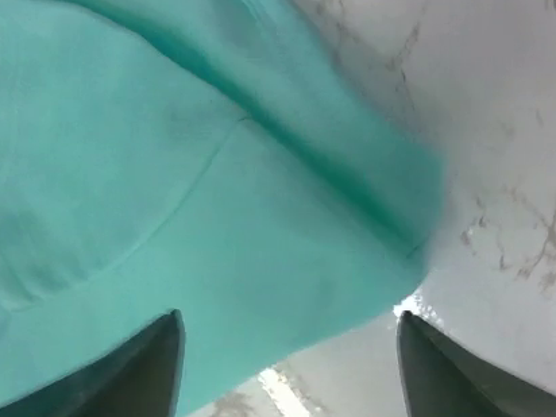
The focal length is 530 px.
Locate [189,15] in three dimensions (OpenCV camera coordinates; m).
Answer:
(-0.034, -0.075, 0.215)

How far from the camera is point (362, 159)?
7.75 inches

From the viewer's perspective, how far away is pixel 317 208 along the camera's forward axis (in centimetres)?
21.0

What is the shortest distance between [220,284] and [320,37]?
114mm

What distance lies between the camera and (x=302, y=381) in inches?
9.20

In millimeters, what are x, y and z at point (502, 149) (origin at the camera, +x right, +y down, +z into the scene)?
(75, -20, 175)

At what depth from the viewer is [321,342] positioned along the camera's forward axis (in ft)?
0.736

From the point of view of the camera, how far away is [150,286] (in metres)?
0.259

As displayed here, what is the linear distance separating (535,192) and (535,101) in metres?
0.029

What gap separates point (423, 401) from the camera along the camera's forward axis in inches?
4.67

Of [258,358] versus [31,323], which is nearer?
[258,358]

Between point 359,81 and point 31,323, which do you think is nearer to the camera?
point 359,81

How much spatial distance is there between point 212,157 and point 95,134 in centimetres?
6.4

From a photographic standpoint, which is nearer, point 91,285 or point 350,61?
point 350,61

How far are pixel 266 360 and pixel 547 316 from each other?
12.1 cm

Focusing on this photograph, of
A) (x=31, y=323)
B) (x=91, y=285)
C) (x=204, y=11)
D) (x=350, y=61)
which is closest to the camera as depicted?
(x=350, y=61)

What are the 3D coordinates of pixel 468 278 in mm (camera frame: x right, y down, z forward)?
(70, 26, 190)

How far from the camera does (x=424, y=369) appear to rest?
117mm

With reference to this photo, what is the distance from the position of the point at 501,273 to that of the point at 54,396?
0.153 meters

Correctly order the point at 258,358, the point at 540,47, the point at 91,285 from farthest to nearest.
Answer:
the point at 91,285 > the point at 258,358 > the point at 540,47

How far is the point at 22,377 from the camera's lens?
0.326m

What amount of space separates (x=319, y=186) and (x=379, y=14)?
6.5 centimetres

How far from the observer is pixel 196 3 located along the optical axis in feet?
0.696
